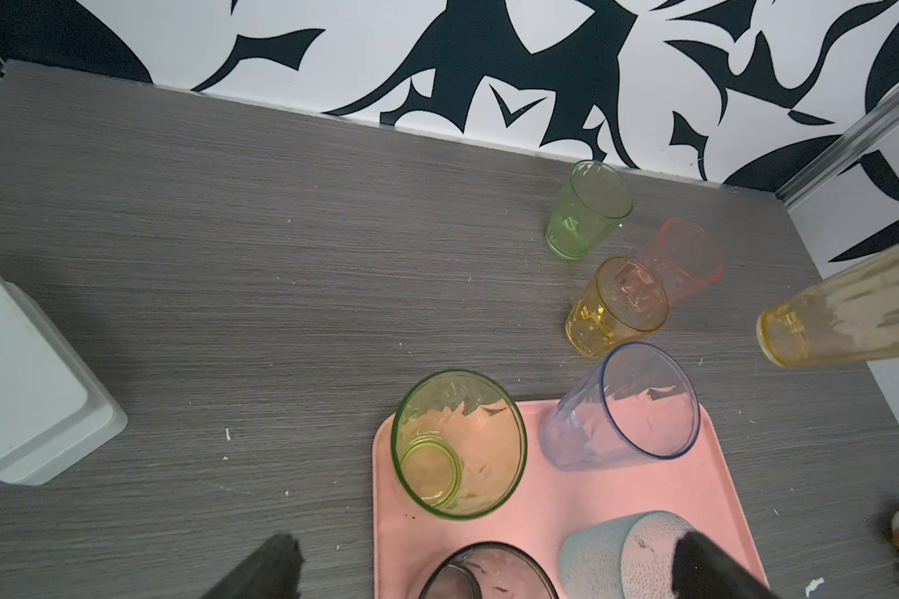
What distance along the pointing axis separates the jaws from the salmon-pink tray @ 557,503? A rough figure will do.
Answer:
Still 0.21 m.
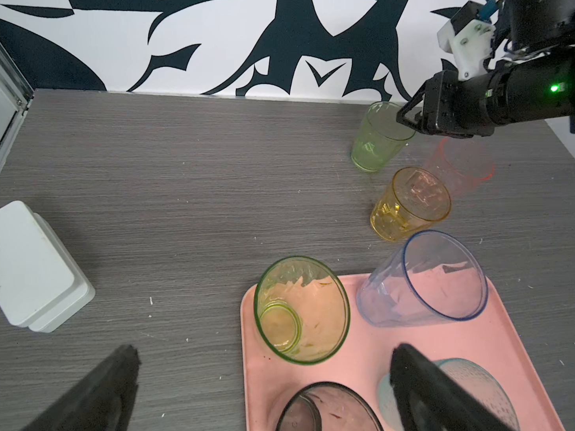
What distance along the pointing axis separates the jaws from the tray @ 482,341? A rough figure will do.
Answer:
Still 0.19 m.
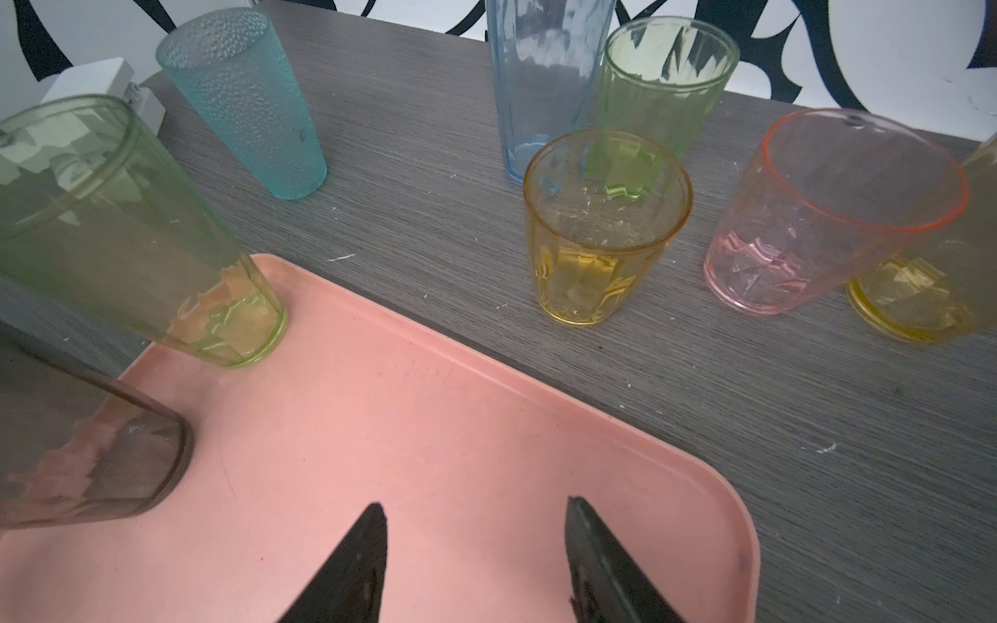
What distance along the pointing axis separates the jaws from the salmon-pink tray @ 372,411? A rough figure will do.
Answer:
Still 0.11 m.
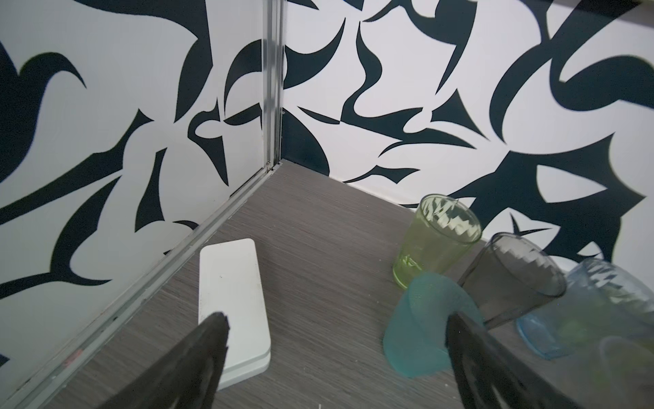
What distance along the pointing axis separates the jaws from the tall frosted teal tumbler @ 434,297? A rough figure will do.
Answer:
Still 0.11 m.
